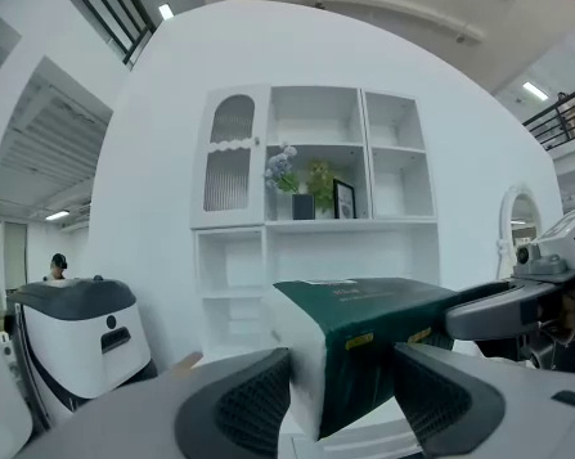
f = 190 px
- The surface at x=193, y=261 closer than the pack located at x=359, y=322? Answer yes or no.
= No
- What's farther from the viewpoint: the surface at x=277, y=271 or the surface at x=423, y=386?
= surface at x=277, y=271
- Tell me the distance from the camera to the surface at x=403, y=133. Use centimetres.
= 89.5
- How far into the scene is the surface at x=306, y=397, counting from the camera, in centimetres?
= 8.7
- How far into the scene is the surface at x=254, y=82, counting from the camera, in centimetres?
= 110.9
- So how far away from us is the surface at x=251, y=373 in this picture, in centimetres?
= 7.4
